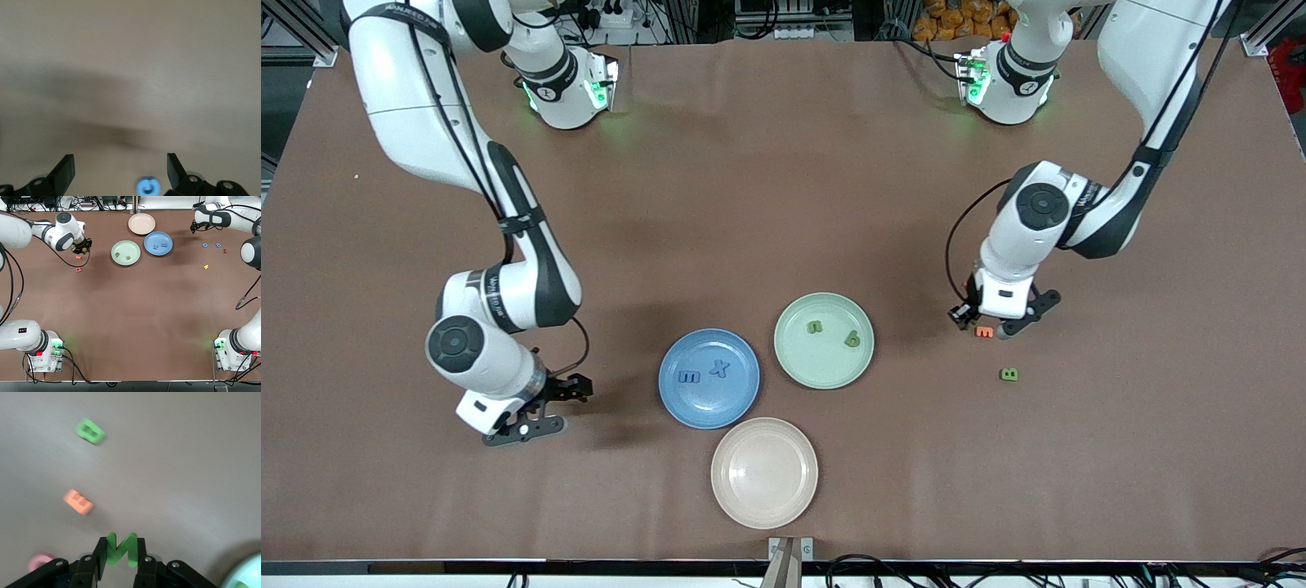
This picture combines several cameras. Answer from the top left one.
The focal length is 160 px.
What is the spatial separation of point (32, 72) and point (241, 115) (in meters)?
0.300

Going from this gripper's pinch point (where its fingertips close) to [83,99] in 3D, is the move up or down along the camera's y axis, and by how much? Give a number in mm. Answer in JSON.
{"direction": "up", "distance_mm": 58}

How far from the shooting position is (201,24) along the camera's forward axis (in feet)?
0.714

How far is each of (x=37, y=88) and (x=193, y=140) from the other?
228 millimetres

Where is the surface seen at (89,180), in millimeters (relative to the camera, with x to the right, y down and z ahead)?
(-59, 115, 222)

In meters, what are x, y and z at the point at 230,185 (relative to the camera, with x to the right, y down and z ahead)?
(0.059, 0.052, 0.094)

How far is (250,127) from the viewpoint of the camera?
23.1 centimetres

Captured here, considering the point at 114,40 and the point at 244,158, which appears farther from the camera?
the point at 244,158

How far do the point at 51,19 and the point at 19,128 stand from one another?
0.153 meters

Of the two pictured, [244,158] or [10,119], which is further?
[244,158]

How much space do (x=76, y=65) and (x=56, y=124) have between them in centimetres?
8.5

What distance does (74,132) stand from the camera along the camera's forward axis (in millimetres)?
216

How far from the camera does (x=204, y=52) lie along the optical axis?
0.722 ft

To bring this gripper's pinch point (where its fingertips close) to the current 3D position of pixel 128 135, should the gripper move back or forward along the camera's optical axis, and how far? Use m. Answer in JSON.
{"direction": "forward", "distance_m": 0.057}

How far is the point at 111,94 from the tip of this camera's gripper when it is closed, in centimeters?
8.6

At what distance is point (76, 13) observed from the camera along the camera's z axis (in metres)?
0.207

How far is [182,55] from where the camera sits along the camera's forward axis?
0.718ft

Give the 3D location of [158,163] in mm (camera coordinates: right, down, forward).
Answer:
(39, 94, 226)

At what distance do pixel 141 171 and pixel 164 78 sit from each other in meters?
0.136

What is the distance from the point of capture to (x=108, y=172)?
8.76 inches

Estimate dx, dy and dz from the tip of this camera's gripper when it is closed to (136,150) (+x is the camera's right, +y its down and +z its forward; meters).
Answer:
(0.018, 0.013, 0.059)

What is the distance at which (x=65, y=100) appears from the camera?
0.213m

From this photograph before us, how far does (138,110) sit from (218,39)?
151 millimetres

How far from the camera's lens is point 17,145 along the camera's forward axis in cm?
21.3
